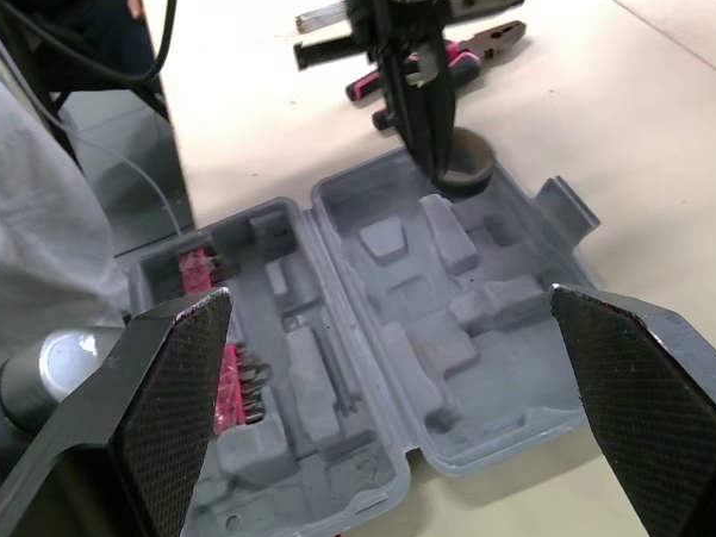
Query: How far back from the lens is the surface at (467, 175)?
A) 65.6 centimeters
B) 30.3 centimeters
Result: B)
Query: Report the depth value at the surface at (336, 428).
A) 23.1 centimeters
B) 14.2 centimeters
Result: A)
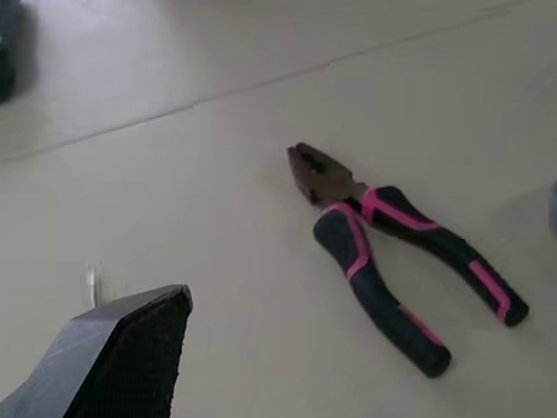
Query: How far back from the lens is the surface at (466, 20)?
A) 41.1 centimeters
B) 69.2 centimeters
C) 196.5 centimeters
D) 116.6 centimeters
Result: A)
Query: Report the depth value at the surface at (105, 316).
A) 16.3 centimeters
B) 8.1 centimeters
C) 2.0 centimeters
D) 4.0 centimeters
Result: B)
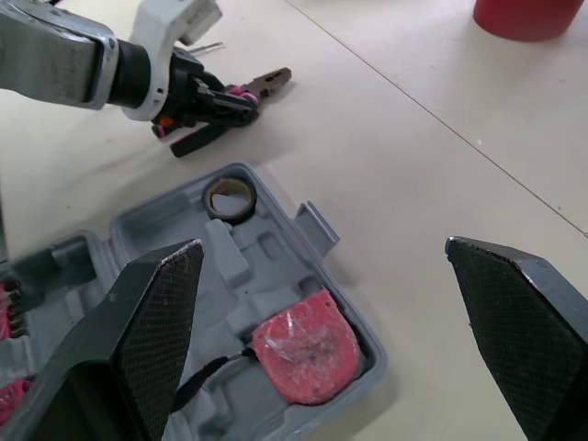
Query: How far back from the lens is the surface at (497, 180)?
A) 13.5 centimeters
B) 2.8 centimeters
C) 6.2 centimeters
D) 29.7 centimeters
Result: D)
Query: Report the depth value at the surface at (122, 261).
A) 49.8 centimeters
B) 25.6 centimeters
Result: B)
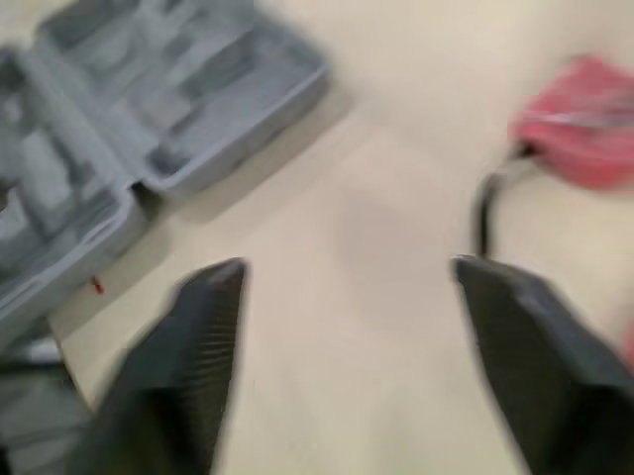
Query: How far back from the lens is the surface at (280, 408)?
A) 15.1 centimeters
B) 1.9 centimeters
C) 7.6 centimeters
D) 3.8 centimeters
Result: A)
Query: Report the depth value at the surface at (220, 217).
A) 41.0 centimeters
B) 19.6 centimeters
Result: B)
